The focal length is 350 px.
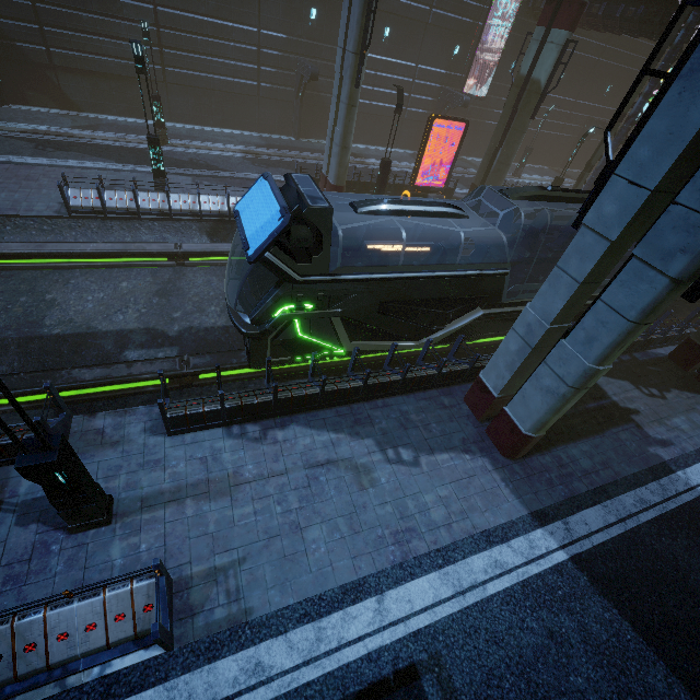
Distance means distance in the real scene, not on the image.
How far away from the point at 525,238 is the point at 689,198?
18.9 feet

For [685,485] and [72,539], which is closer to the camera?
[72,539]

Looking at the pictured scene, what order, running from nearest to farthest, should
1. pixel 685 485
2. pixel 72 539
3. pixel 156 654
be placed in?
pixel 156 654, pixel 72 539, pixel 685 485

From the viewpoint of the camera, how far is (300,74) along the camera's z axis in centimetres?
2397

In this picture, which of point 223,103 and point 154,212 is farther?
point 223,103

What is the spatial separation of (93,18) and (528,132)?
3535 cm

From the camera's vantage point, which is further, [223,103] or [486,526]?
[223,103]

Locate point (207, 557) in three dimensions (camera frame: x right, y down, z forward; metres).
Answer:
(-2.68, 3.89, 6.56)

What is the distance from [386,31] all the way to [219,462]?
102 feet

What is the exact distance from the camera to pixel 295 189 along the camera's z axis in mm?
7875

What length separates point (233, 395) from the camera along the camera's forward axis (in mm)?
8789

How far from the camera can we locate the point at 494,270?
1002cm

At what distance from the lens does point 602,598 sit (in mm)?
7348

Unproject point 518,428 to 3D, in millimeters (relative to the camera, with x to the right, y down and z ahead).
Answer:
(4202, 1945, 8703)

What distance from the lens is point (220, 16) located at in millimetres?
21797

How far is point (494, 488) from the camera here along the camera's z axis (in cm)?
873

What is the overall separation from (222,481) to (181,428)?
162 centimetres

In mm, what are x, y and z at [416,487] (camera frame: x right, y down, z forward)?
(1580, 3278, 8359)

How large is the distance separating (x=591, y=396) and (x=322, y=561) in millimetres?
10461

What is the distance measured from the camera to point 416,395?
1048cm

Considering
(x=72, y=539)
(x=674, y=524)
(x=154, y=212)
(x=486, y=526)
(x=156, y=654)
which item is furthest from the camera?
(x=154, y=212)

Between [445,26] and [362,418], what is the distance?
31351 millimetres

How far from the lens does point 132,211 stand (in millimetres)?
14641
